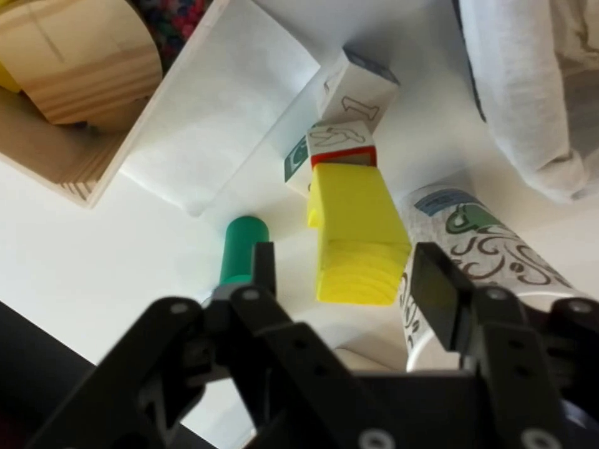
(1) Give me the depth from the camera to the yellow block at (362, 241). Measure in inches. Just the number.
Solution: 6.3
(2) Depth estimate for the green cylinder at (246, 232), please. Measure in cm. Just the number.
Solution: 28.1
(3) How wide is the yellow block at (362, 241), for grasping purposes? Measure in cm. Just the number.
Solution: 3.1
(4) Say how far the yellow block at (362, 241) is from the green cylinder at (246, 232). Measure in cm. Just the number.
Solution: 12.8
